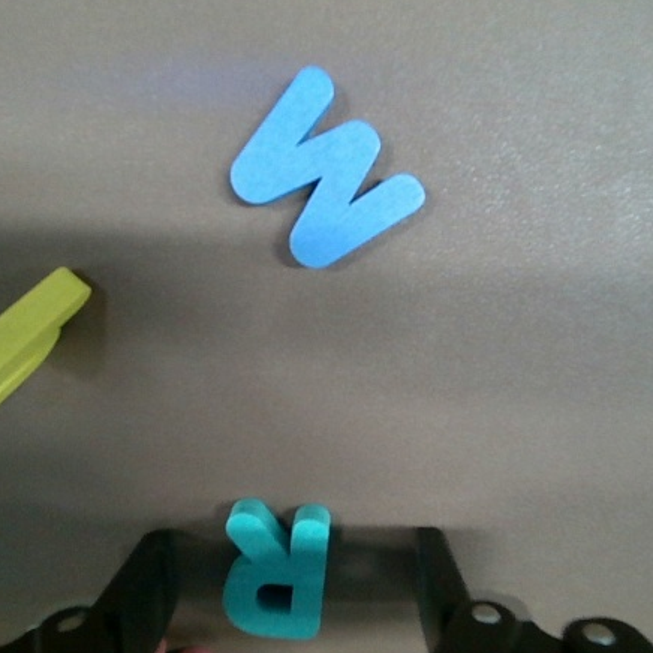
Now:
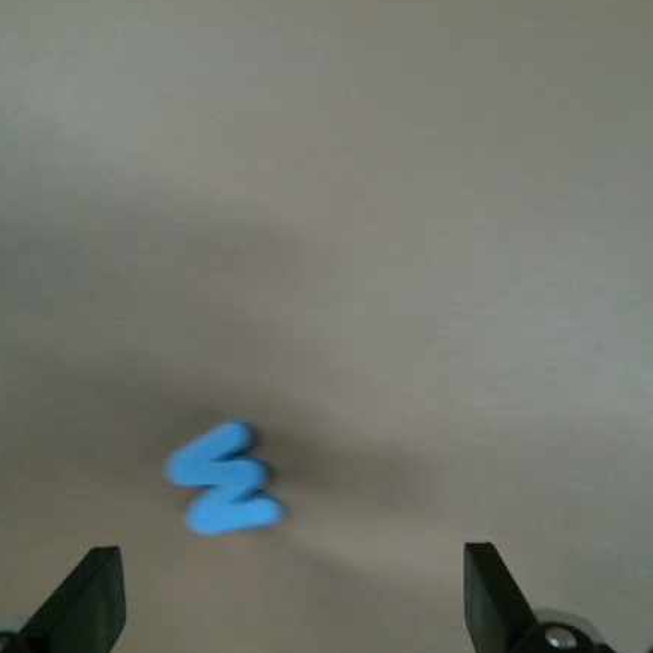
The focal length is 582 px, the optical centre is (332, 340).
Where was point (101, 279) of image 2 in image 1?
out of view
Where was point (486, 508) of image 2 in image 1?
out of view
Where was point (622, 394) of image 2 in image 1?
out of view
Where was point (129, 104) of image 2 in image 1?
out of view
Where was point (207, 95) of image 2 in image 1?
out of view
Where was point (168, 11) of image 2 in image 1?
out of view
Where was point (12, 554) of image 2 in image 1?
[71, 413]
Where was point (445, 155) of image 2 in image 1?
out of view
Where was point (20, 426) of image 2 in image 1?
[4, 217]
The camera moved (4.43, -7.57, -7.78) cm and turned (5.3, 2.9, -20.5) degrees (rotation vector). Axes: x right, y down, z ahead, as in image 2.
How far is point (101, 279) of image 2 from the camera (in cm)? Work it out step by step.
Same point in image 1: out of view, so can't triangulate
Estimated depth ≈ 21.1 cm
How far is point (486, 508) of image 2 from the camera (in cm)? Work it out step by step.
Same point in image 1: out of view, so can't triangulate
Estimated depth ≈ 21.5 cm
